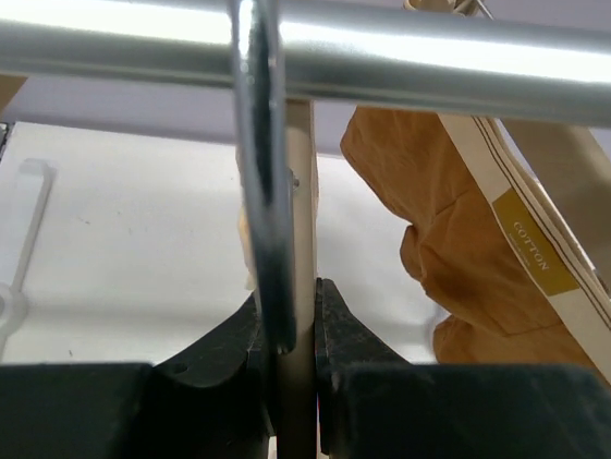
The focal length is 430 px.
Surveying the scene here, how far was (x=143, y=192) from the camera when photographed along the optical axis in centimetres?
56.0

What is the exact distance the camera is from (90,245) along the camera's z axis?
53.0 cm

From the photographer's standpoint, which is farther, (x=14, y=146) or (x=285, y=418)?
(x=14, y=146)

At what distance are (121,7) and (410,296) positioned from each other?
1.667 ft

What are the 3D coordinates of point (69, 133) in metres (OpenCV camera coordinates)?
(-0.319, -0.129, 0.582)

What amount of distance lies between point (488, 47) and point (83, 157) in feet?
1.97

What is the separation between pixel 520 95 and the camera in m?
0.07

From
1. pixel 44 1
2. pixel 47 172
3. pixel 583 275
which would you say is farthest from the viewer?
pixel 47 172

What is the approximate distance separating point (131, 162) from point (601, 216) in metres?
0.55

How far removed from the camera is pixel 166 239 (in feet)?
1.77

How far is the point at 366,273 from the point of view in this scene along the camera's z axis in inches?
21.26

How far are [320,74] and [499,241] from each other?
0.19 meters

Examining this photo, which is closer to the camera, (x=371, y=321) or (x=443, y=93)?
(x=443, y=93)

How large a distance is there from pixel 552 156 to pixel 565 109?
0.10 meters

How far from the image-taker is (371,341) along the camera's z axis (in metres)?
0.09

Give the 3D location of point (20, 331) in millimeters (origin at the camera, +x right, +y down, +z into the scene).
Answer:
(-325, 117, 487)

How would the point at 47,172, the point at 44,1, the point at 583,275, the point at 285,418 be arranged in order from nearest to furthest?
the point at 44,1 → the point at 285,418 → the point at 583,275 → the point at 47,172

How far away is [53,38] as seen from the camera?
0.07m

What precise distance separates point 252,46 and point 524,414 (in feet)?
0.19

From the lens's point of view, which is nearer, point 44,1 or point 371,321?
point 44,1

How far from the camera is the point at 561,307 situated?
19.0 centimetres

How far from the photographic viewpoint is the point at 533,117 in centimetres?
7.6

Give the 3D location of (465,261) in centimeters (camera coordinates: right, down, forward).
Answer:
(9.8, 1.9, 25.7)
